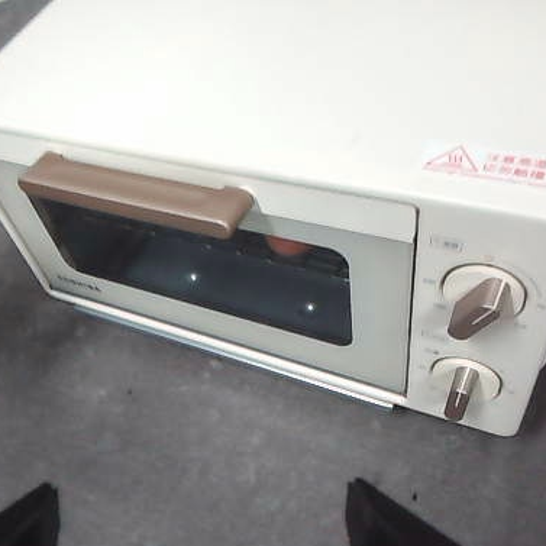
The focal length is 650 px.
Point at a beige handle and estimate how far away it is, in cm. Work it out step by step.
Position in the image: (158, 202)
Edge pixels: (131, 217), (139, 176)
Size in pixels = sqrt((139 - 131)^2 + (217 - 176)^2) = 42 px
Physical size: about 2.3 cm
Distance = focal length * physical size / size in pixels = 650 * 2.3 / 42 = 35.6 cm
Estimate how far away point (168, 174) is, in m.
0.34
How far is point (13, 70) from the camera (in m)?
0.41
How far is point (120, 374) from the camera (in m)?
0.51
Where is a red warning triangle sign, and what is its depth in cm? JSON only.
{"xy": [455, 160], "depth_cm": 28.2}
